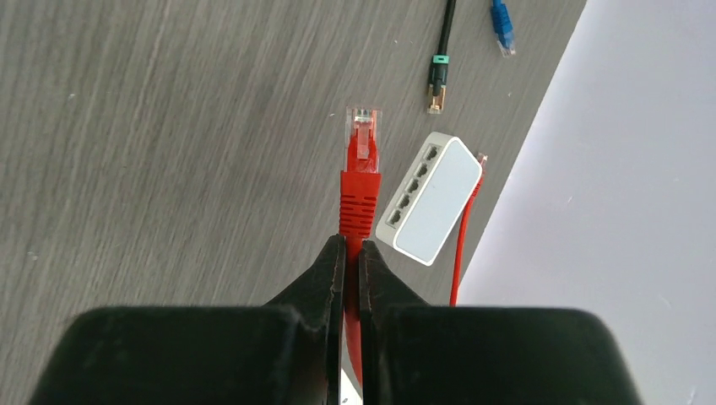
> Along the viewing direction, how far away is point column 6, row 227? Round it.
6 in.
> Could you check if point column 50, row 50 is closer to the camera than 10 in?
Yep.
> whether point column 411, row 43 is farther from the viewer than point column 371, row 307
Yep.
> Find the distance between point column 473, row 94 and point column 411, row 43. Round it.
4 in.
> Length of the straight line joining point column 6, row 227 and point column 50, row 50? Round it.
3 in.
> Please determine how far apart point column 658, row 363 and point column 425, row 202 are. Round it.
10 in.
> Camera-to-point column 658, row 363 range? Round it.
13 in.
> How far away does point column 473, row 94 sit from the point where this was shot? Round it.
13 in.
